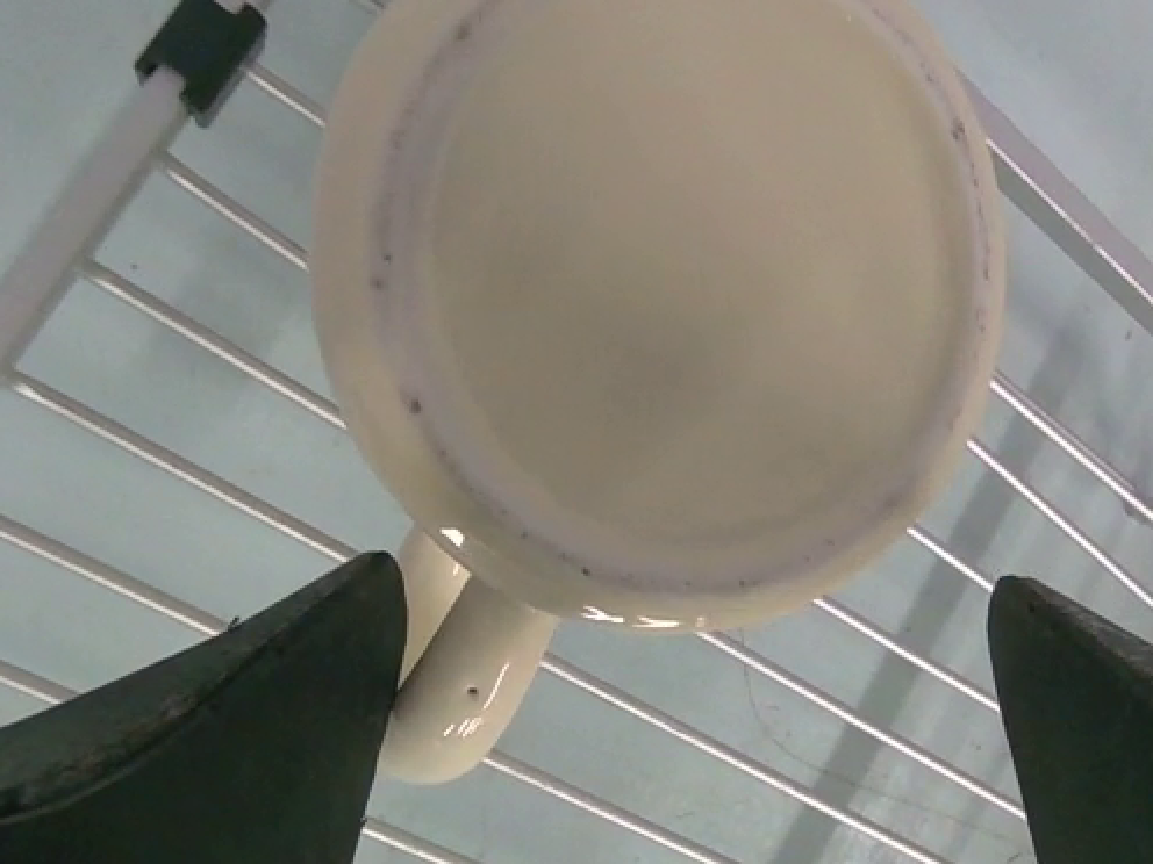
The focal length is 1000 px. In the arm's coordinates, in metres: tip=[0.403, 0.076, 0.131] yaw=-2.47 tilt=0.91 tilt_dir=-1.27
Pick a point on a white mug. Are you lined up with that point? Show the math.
White mug: pixel (656, 245)
Where the gripper would land if lowered straight down: (696, 600)
Error right in the image ≈ -0.012 m
Error up in the image ≈ 0.049 m
Image right, in the arm's axes = (cos(yaw), sin(yaw)) = (cos(-2.47), sin(-2.47)) = (-0.783, -0.622)
Image up, in the arm's axes = (-sin(yaw), cos(yaw)) = (0.622, -0.783)
Move = error right × image right + error up × image up = -0.012 × (-0.783, -0.622) + 0.049 × (0.622, -0.783) = (0.040, -0.031) m
Goal = tip + move = (0.403, 0.076) + (0.040, -0.031) = (0.443, 0.045) m
Length of the move = √(0.040² + (-0.031)²) = 0.051 m
Lined up (within 0.02 m)? 0.051 ≥ 0.02, so no
